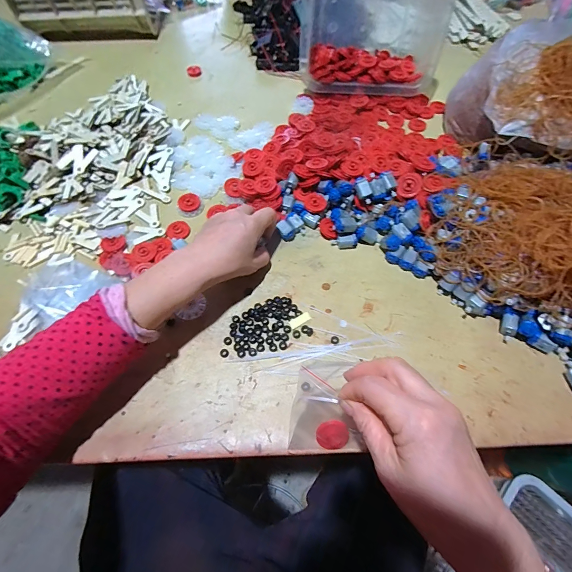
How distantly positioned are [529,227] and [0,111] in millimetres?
864

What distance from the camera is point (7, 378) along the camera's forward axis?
0.251m

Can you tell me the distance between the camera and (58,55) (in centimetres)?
60.6

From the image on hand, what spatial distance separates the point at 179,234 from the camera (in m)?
0.447

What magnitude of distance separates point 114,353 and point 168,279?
0.275 ft

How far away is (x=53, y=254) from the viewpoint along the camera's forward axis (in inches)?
16.89

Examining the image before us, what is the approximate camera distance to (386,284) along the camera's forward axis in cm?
41.6

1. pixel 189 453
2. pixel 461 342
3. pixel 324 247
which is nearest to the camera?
pixel 189 453

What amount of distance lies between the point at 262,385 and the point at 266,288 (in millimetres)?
125

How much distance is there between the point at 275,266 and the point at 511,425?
321mm

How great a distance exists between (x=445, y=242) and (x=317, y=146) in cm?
24.2

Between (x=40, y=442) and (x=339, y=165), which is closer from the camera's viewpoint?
(x=40, y=442)

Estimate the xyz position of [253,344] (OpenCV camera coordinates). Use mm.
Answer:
(-39, 70, 376)

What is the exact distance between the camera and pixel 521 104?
43.4 cm

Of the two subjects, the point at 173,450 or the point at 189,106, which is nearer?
the point at 173,450

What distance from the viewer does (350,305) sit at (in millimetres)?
403

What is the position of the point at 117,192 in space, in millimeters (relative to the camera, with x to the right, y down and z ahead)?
(-253, -140, 471)

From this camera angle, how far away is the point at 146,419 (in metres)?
0.334

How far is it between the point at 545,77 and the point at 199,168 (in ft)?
1.641

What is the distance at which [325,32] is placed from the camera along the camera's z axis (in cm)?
60.9

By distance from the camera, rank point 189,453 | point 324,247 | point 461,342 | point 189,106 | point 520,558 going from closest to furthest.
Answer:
point 520,558 → point 189,453 → point 461,342 → point 324,247 → point 189,106

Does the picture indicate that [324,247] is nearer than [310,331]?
No

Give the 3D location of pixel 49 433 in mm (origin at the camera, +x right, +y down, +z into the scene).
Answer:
(-207, 129, 275)
